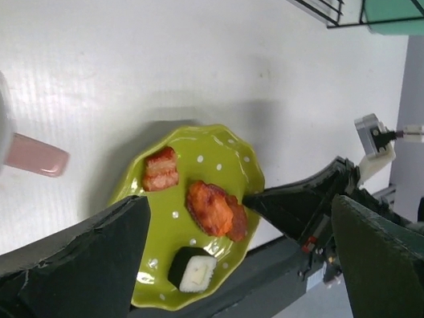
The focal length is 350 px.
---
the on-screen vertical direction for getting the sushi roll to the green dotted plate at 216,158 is up
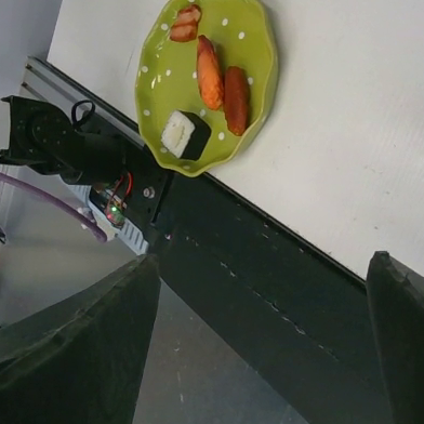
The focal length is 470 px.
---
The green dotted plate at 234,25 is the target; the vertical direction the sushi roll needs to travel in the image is up.
